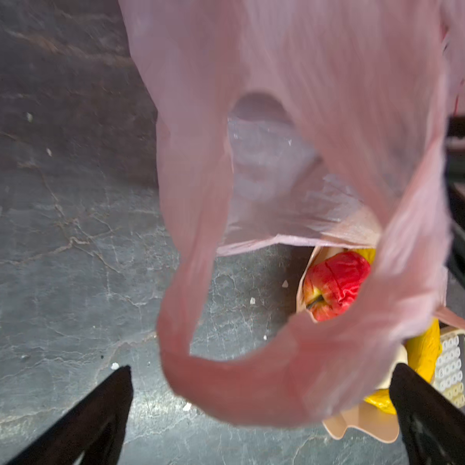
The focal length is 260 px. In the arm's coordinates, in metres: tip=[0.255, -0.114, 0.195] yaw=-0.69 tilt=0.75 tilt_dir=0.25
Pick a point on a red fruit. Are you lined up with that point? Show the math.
Red fruit: pixel (333, 281)
Where the gripper would land if it went straight down: (259, 382)
Error right in the picture ~ 0.132 m
Error up in the picture ~ 0.024 m
Picture right, in the arm's axes = (cos(yaw), sin(yaw)) = (cos(-0.69), sin(-0.69)) = (0.771, -0.637)
Picture up, in the arm's axes = (-sin(yaw), cos(yaw)) = (0.637, 0.771)
Move = error right * picture right + error up * picture up = 0.132 * (0.771, -0.637) + 0.024 * (0.637, 0.771) = (0.117, -0.066) m
Target = tip + move = (0.255, -0.114) + (0.117, -0.066) = (0.372, -0.180) m
Distance to move = sqrt(0.117**2 + (-0.066)**2) = 0.134 m
Lined up (within 0.02 m)? 0.134 >= 0.02, so no
